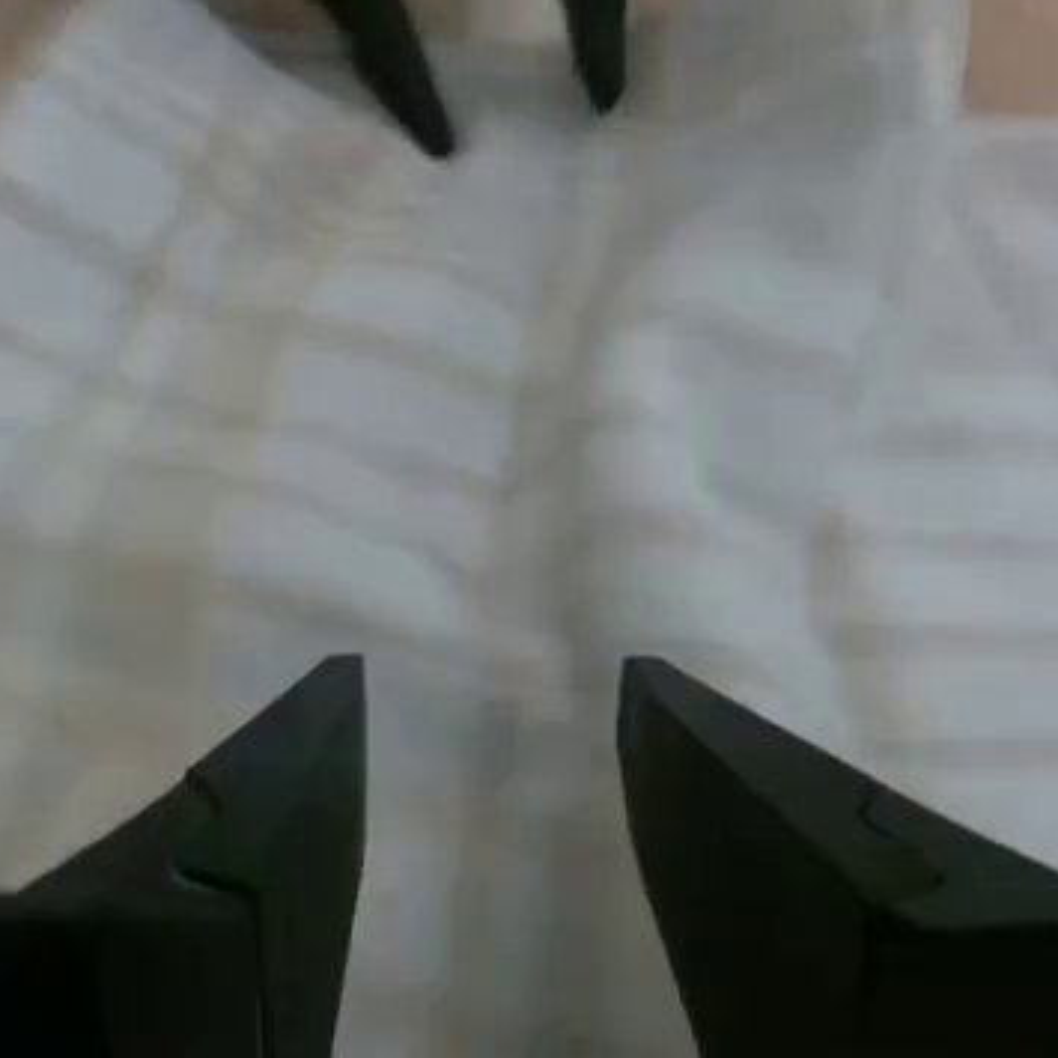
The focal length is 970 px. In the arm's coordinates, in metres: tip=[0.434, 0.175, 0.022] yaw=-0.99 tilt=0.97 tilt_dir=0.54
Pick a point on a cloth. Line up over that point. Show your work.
Cloth: pixel (806, 385)
Spot straight below the gripper: (469, 773)
Offset right in the picture ≈ 0.063 m
Offset up in the picture ≈ 0.072 m
Picture right, in the arm's axes = (cos(yaw), sin(yaw)) = (cos(-0.99), sin(-0.99)) = (0.549, -0.836)
Picture up, in the arm's axes = (-sin(yaw), cos(yaw)) = (0.836, 0.549)
Move = offset right * picture right + offset up * picture up = 0.063 * (0.549, -0.836) + 0.072 * (0.836, 0.549) = (0.095, -0.013) m
Goal = tip + move = (0.434, 0.175) + (0.095, -0.013) = (0.529, 0.162) m
Length of the move = sqrt(0.095^2 + (-0.013)^2) = 0.096 m
Already lined up (within 0.02 m)? 0.096 >= 0.02, so no
